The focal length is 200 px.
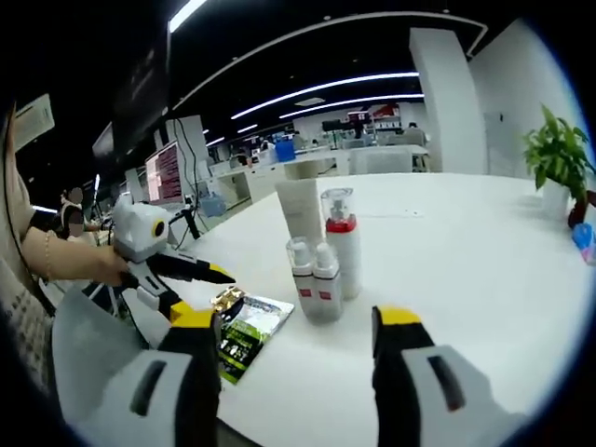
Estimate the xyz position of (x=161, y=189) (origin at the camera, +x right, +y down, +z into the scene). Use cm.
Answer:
(-53.9, -13.3, 64.2)

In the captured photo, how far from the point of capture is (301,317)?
0.883 ft

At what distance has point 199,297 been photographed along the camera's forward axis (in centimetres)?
34.9

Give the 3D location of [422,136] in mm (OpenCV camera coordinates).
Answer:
(2505, -1715, 3011)

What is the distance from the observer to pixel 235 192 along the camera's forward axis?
396.4 cm

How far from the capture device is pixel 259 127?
17.396 ft

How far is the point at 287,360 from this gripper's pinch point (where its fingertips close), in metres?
0.141

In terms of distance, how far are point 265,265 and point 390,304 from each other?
270 mm

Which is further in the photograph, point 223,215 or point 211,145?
point 211,145

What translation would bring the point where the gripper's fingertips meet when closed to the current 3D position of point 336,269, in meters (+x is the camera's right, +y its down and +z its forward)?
(0.037, 0.001, 0.098)

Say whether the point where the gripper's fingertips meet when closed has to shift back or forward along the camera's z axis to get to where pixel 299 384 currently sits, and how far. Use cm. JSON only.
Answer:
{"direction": "forward", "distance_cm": 3.8}

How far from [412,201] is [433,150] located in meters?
2.484

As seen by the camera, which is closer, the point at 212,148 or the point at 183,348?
the point at 183,348

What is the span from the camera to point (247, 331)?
0.829 ft

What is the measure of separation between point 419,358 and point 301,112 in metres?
6.205

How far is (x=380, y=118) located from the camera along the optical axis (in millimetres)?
4769

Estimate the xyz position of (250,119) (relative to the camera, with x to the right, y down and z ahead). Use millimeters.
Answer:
(-1378, -3083, 5155)

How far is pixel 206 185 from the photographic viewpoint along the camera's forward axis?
3.637 metres

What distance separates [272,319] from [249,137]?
230.42 inches

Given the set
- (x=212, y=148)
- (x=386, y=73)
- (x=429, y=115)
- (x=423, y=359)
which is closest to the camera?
(x=423, y=359)

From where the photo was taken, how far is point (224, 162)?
370.6 cm

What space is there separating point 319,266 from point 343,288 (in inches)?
3.24

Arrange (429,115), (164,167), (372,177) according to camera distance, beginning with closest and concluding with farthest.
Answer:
(164,167) < (372,177) < (429,115)

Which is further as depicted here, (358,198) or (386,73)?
(386,73)

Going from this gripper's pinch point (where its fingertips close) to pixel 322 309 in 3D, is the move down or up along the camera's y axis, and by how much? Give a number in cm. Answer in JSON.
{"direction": "down", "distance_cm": 6.3}

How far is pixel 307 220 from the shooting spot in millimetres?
263

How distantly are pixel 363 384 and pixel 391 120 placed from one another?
6159mm
